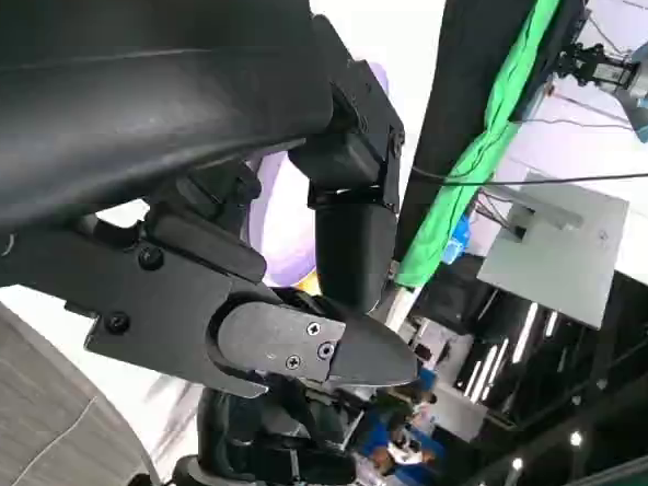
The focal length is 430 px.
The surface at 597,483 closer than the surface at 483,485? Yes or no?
yes
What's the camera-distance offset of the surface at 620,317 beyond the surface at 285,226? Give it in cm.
351 centimetres
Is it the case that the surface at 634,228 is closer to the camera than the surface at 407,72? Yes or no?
no
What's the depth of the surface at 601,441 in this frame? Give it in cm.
330 centimetres
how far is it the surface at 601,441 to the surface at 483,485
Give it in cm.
152 centimetres
